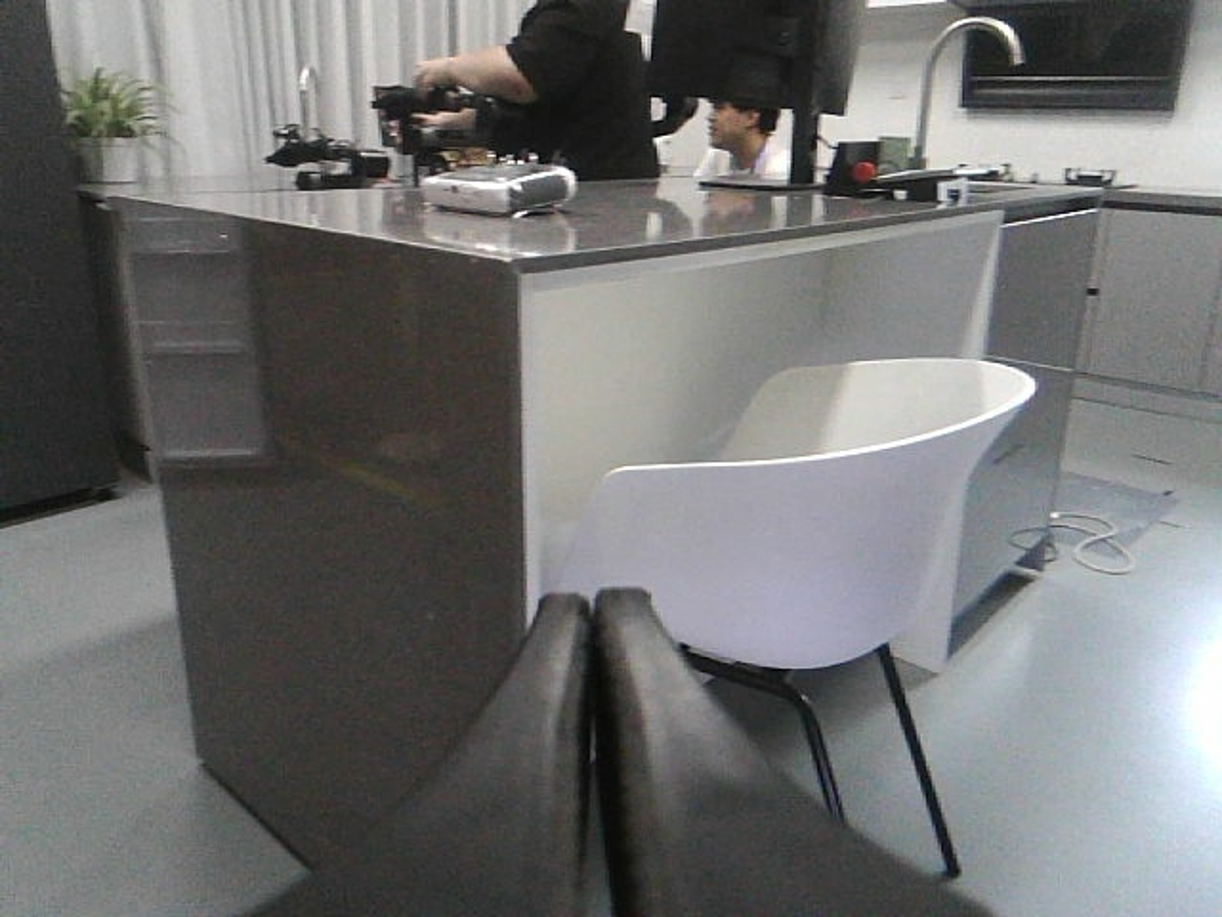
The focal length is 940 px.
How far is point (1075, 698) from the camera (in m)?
1.82
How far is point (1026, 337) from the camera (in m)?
1.92
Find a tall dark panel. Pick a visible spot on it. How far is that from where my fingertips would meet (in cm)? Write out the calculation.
Where the fingertips would meet: pixel (589, 652), depth ≈ 12.0 cm
Tall dark panel: pixel (39, 251), depth ≈ 237.3 cm
Forward = object depth - fingertip depth = 237.3 - 12.0 = 225.3 cm
Right of the fingertips ≈ -136.6 cm
Down from the fingertips ≈ -44.3 cm
Total distance = √(forward² + right² + down²) = √(225.3² + (-136.6)² + (-44.3)²) = 267.2 cm
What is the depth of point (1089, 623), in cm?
211.0
